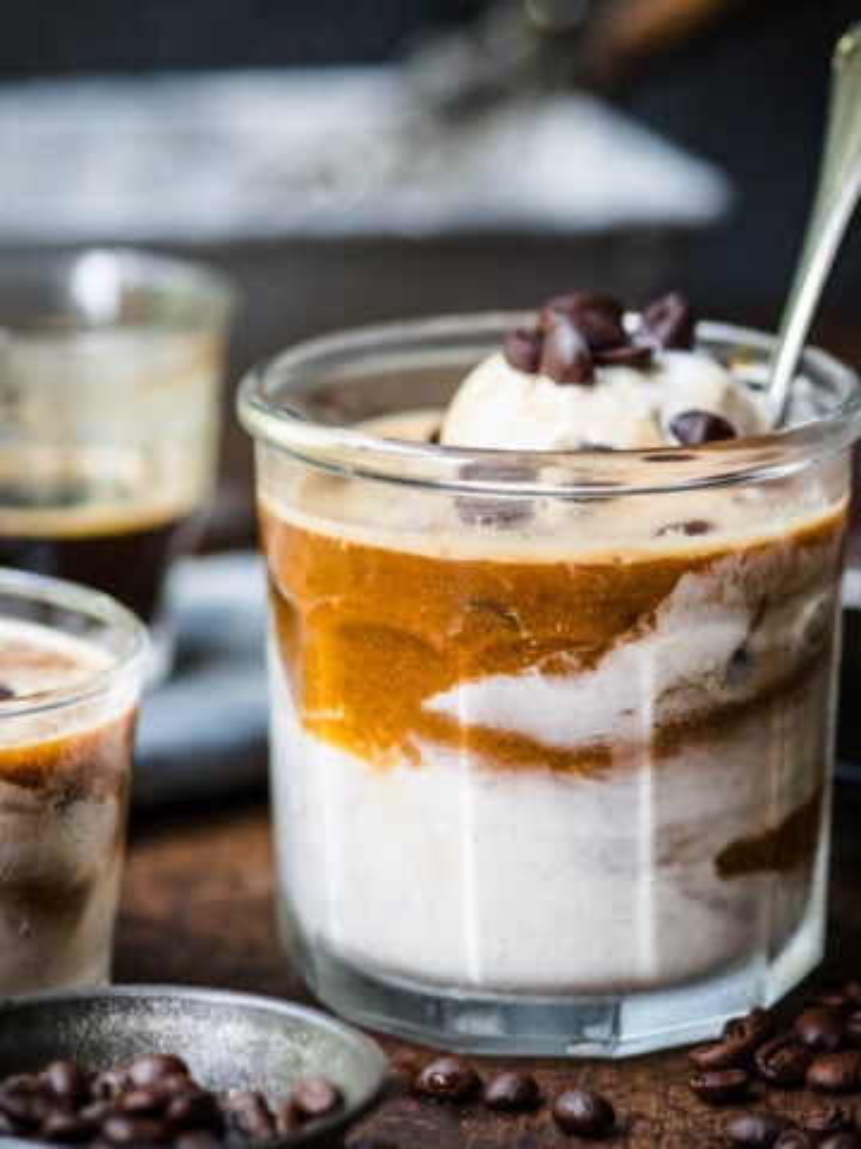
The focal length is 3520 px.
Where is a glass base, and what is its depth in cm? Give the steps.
Position in the image: (556, 1011)
Endpoints: (331, 1006), (819, 958)
Apparent span = √((819 − 331)² + (1006 − 958)²) = 490 px
Real span ≈ 7.8 cm
Depth = focal length × real span ÷ apparent span = 3520 × 7.8 ÷ 490 = 56.0 cm
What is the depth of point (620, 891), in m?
0.549
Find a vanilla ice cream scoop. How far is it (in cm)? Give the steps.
Position in the image: (599, 386)
Endpoints: (455, 393), (740, 381)
Apparent span = √((740 − 455)² + (393 − 381)²) = 285 px
Real span ≈ 4.6 cm
Depth = focal length × real span ÷ apparent span = 3520 × 4.6 ÷ 285 = 56.8 cm
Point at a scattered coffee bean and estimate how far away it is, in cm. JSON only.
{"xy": [448, 1080], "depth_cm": 53.7}
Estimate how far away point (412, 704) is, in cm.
54.4
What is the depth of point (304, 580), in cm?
55.7
